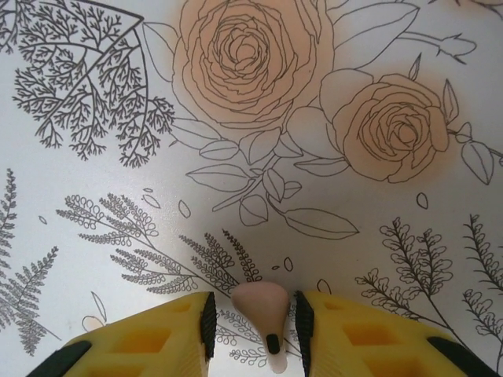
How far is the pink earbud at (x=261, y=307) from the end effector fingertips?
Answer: Close to 0.4 centimeters.
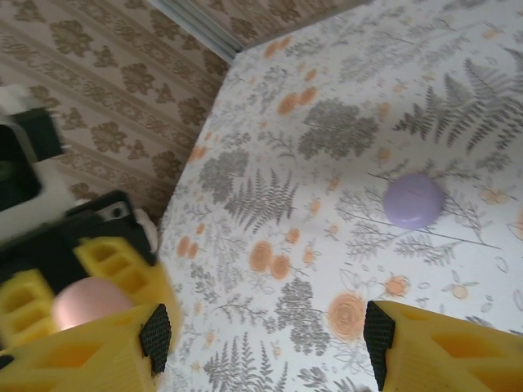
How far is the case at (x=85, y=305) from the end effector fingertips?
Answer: Close to 5.9 centimeters.
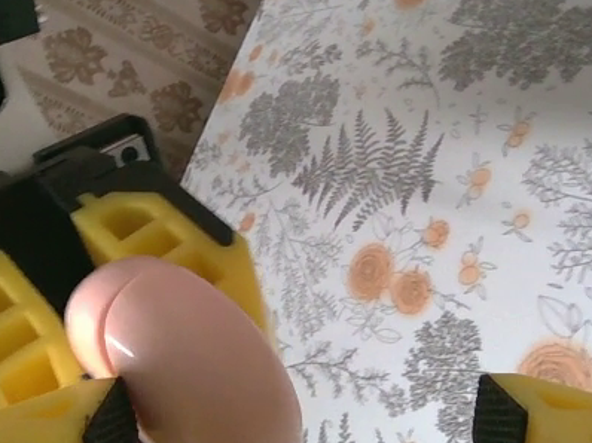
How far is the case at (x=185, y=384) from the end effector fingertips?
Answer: Close to 2.1 centimeters.
